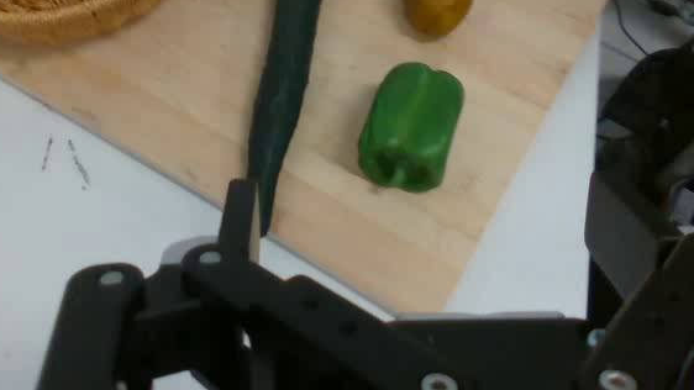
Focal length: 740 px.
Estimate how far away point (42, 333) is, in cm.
52.7
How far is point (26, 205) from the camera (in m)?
0.566
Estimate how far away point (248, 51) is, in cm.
60.3
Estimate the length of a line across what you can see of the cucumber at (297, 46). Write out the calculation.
Real size: about 3.3 cm
Endpoints: (270, 42), (313, 49)
Size in pixels = sqrt((313 - 270)^2 + (49 - 42)^2) = 44 px
